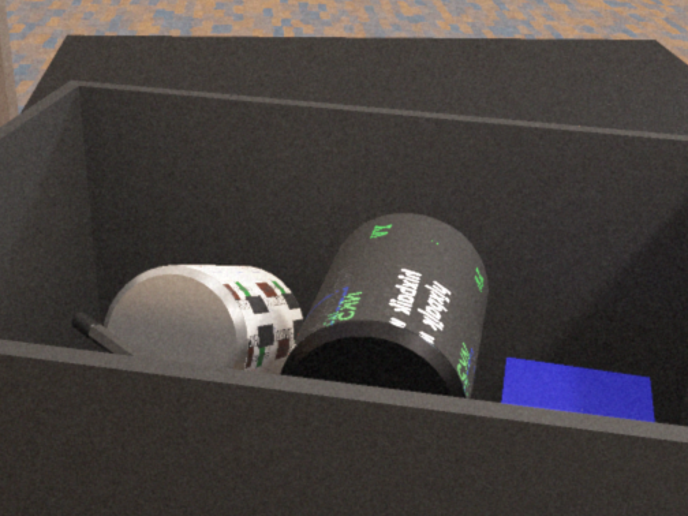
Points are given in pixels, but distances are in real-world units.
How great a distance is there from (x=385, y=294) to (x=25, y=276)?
0.897 feet

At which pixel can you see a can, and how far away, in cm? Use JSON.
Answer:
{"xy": [208, 317], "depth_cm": 50.1}

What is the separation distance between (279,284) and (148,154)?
12.9 cm

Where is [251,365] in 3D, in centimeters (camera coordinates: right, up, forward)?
(-4.4, -5.2, 51.2)

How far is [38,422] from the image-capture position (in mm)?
379

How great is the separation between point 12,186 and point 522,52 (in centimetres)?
111.5

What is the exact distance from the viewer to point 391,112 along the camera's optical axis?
61.2 cm

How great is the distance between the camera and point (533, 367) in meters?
0.595

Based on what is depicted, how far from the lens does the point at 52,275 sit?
0.635 metres

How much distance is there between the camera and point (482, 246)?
63.4 centimetres

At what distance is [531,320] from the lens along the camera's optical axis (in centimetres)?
64.9

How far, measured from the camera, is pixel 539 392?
0.573 metres

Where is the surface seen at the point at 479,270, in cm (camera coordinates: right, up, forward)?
(6.1, -0.6, 47.3)

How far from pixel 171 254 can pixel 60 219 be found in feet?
0.248

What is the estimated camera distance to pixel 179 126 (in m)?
0.640
